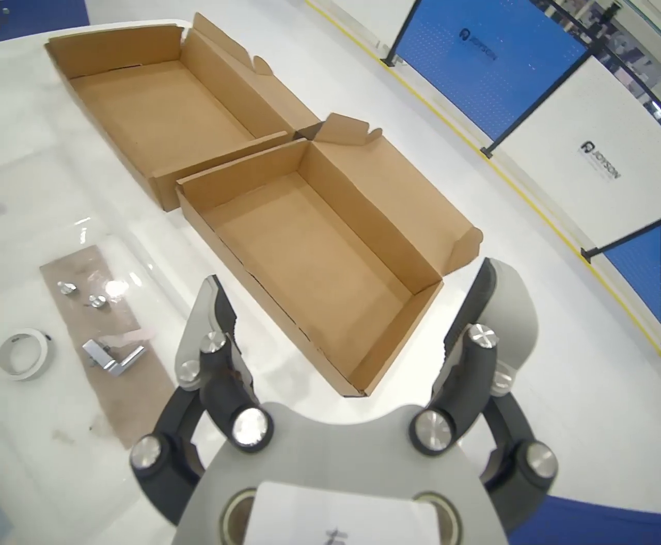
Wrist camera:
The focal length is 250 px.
[INFO] more distant of point 423,396 / the shiny bracket at 103,354: point 423,396
[INFO] dist the brown sheet at 129,401 to the shiny bracket at 103,354 (millimetres): 53
[INFO] point 93,171-the brown sheet at 129,401 closer to camera: brown sheet at 129,401
[INFO] depth of point 205,228 (millimetres): 288
